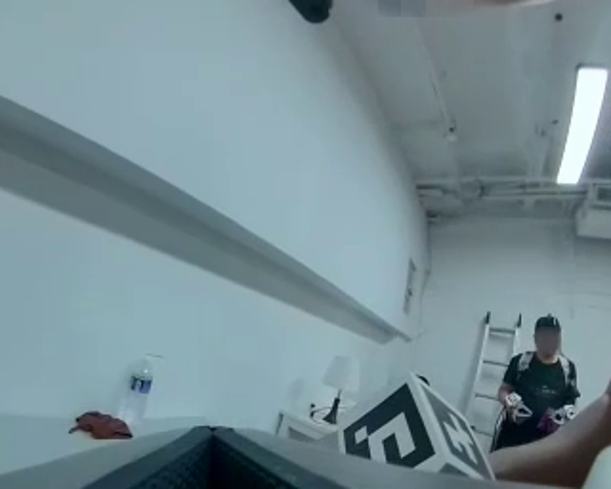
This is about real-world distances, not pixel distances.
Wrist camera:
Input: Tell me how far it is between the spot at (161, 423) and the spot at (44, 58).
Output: About 1059 millimeters
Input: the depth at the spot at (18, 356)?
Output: About 416 millimeters
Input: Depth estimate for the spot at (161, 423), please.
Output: About 728 millimeters
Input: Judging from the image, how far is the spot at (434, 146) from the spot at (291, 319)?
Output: About 2125 millimeters
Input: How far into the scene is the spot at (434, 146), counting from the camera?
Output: About 2627 millimeters
